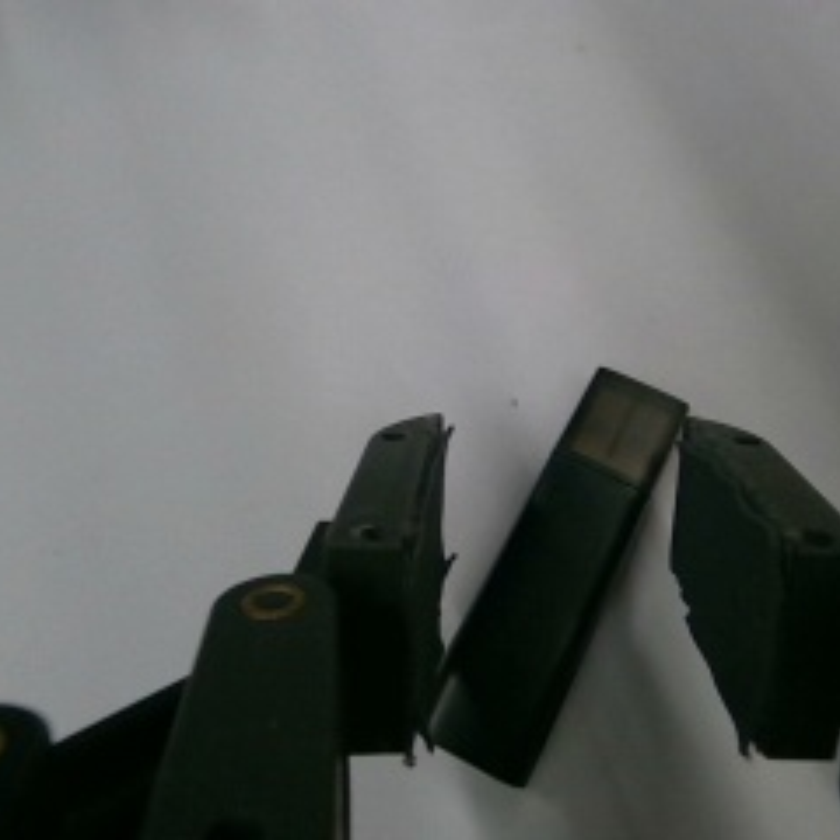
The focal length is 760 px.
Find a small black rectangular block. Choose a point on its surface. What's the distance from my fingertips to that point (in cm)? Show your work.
Where the fingertips would meet: at (544, 478), depth ~ 11.2 cm
Small black rectangular block: at (558, 561), depth ~ 10.9 cm
Forward = object depth - fingertip depth = 10.9 - 11.2 = -0.3 cm
Right of the fingertips ~ 0.2 cm
Down from the fingertips ~ 1.2 cm
Distance = sqrt(forward**2 + right**2 + down**2) = sqrt((-0.3)**2 + 0.2**2 + 1.2**2) = 1.3 cm
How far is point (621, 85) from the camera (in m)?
0.140
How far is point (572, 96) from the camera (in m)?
0.141
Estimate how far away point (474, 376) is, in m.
0.127
